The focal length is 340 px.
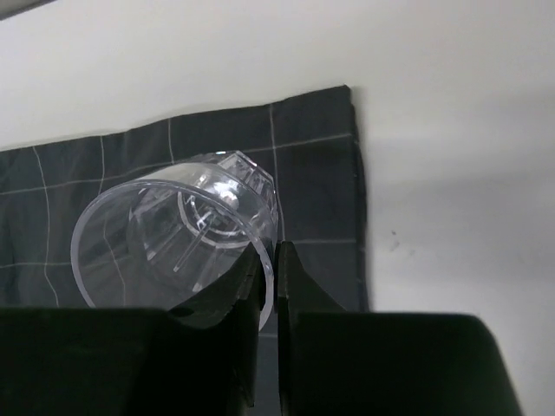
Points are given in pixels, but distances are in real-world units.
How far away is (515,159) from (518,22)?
9.9cm

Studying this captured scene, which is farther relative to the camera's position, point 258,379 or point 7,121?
point 7,121

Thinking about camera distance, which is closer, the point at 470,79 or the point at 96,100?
the point at 470,79

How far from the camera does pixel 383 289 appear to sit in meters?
0.289

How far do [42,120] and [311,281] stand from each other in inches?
16.61

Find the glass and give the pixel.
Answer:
(173, 234)

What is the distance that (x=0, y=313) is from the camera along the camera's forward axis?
34mm

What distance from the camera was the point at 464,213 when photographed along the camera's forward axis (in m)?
0.266

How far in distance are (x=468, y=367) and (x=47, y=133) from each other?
467 mm

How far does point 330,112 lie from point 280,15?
0.100 meters

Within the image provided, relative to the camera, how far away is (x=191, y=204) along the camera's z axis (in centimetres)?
19.6

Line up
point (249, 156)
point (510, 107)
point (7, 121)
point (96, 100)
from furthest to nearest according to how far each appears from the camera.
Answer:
point (7, 121), point (96, 100), point (249, 156), point (510, 107)

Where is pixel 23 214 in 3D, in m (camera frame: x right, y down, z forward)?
(-0.311, 0.011, 0.400)

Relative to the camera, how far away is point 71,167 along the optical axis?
1.213 feet

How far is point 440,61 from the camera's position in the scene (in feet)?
0.864

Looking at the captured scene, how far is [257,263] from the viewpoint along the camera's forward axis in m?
0.115

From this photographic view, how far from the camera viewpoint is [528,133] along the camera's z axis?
0.820 feet

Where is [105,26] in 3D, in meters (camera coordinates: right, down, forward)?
(-0.188, -0.187, 0.352)
